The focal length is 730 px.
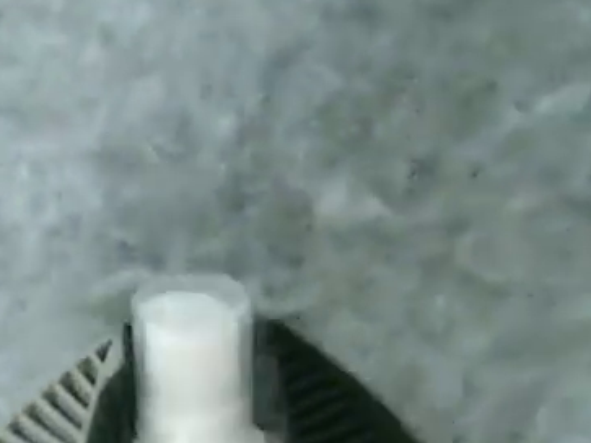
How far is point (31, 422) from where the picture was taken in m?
0.100

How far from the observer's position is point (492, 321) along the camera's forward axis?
139 millimetres

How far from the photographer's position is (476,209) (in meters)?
0.132

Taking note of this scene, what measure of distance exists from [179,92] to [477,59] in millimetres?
48

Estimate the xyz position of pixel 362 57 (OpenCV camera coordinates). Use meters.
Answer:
(0.011, -0.026, 0.123)

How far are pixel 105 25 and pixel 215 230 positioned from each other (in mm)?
39

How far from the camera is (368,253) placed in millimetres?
133

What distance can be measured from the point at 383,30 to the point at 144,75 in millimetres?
39

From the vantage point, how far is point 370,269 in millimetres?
134

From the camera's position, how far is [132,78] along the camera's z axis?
12.1cm

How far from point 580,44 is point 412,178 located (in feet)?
0.107

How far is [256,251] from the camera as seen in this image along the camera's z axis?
0.431 ft

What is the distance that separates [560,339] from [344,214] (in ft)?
0.157

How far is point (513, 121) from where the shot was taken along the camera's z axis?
12.8 centimetres

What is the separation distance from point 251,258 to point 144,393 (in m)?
0.031

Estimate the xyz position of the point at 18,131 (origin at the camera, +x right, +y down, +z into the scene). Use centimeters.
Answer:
(-4.7, -1.6, 12.2)

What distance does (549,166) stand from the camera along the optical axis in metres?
0.131

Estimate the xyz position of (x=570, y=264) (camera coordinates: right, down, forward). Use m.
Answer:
(0.049, 0.008, 0.137)
